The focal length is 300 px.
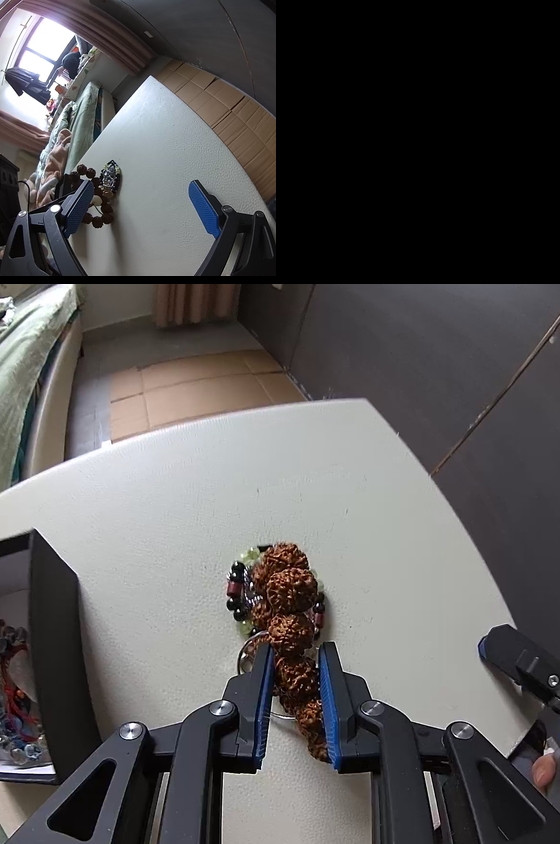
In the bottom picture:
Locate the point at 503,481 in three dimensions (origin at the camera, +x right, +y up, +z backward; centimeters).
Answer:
(42.0, 16.1, -43.0)

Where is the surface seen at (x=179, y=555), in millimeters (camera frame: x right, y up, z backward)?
(-61, 5, -171)

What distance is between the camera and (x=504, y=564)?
0.48 meters

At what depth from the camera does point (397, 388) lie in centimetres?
58.3

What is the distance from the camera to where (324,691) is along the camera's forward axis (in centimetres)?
9.4

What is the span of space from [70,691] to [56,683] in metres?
0.01

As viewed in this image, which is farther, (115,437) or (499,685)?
(115,437)

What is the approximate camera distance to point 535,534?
39.2 centimetres

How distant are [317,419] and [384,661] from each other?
0.676 ft

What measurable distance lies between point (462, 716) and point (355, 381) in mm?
828

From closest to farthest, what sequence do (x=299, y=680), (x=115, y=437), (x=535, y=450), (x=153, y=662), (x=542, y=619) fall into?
(x=299, y=680) → (x=153, y=662) → (x=535, y=450) → (x=542, y=619) → (x=115, y=437)

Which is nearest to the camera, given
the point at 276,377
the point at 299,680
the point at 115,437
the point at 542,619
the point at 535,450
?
the point at 299,680

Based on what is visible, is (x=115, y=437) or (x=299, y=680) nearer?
(x=299, y=680)

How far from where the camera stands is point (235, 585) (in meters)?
0.16

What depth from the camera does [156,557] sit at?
0.17m

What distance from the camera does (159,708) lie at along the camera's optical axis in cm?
13.4

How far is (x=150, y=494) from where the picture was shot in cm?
18.5

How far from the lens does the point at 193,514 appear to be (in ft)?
0.60

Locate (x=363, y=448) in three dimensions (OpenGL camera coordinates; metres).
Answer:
(0.071, 0.101, -0.236)

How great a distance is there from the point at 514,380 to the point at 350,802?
0.62 meters

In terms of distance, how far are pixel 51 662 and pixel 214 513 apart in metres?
0.13

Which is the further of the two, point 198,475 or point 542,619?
point 542,619

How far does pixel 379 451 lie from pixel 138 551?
0.21 meters
